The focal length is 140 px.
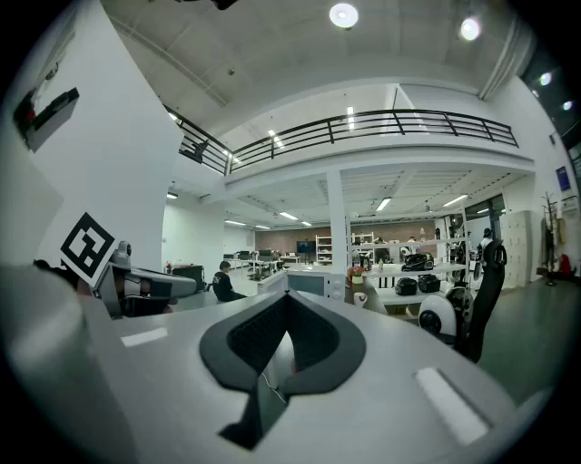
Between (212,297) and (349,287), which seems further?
(212,297)

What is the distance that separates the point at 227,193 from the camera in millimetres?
2819

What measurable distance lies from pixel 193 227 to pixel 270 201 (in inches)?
90.17

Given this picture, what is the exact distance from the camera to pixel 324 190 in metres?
3.278

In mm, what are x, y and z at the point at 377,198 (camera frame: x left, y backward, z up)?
(-2553, -3555, 858)

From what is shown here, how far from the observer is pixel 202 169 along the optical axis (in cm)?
237.6

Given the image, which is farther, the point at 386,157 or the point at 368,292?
the point at 386,157

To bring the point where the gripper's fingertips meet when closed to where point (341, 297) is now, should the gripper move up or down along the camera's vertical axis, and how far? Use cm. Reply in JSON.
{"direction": "down", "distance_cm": 38.6}

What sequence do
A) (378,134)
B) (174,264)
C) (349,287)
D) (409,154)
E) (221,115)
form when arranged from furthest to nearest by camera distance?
1. (221,115)
2. (174,264)
3. (378,134)
4. (409,154)
5. (349,287)

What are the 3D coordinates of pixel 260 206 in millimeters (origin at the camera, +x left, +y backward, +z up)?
(874, -4127, 654)

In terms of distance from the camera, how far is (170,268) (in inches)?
91.98

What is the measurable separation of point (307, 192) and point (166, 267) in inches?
150.00

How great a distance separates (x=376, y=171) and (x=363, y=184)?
102.6 centimetres

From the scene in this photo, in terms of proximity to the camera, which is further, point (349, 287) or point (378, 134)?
point (378, 134)

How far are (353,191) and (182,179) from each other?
3764 millimetres

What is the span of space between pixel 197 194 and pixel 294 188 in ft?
8.683

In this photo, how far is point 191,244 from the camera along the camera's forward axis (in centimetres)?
317.0

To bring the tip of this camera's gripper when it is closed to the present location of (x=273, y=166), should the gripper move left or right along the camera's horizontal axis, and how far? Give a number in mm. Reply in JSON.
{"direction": "left", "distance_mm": 268}

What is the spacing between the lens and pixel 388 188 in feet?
9.528

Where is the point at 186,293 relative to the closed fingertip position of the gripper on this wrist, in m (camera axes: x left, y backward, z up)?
(0.139, -0.051, -0.041)

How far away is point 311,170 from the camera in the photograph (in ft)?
6.805

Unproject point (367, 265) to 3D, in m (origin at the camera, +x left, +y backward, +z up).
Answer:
(-1.114, -1.776, -0.555)

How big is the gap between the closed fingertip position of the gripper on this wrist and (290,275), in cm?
90.9

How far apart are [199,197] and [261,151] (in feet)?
7.333

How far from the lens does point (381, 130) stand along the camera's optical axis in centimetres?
186.8

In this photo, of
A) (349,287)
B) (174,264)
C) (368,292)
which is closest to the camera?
(368,292)

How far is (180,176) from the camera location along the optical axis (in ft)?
6.656
